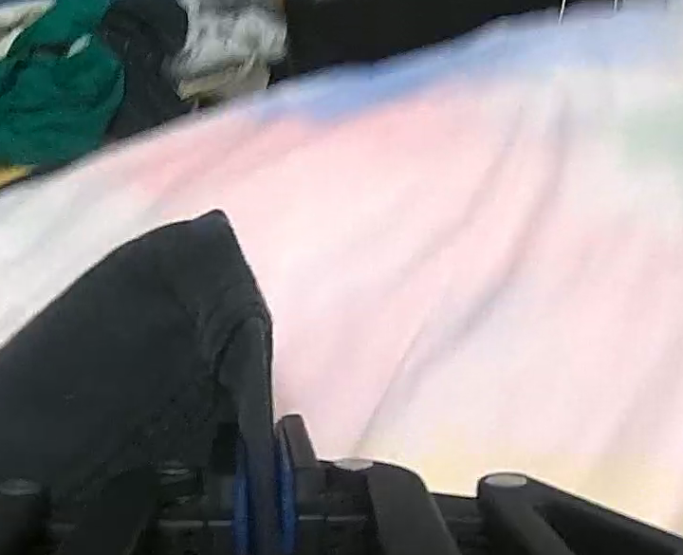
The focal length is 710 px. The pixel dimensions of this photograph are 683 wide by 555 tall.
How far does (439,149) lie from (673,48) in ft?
0.926

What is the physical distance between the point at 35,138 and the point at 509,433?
0.819 meters

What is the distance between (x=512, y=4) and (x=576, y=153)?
0.680m

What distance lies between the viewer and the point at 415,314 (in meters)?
0.302

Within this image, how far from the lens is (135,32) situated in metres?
0.949

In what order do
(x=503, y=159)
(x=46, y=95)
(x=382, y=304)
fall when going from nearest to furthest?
1. (x=382, y=304)
2. (x=503, y=159)
3. (x=46, y=95)

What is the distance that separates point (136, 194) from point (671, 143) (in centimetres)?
32.8

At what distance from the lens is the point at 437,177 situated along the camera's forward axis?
1.255ft

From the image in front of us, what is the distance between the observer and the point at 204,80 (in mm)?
1016

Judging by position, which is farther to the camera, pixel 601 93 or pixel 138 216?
pixel 601 93

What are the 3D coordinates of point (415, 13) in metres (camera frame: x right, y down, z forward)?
(0.104, -0.350, 0.897)

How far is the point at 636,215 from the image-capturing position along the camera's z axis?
14.00 inches

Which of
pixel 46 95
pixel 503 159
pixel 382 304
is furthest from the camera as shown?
pixel 46 95

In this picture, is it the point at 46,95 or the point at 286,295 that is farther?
the point at 46,95

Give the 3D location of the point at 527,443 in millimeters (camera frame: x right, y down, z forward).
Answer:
(69, 59, 247)

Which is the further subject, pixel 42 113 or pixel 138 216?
pixel 42 113

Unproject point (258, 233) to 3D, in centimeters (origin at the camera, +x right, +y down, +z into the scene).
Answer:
(-4.0, -2.1, 34.5)

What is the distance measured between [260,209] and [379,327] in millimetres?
104

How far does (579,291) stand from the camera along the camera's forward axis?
0.311 metres

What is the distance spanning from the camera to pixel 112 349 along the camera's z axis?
169 millimetres

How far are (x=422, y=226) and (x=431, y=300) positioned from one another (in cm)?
5.4

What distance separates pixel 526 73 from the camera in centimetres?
49.1

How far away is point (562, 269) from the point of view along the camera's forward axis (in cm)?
32.3
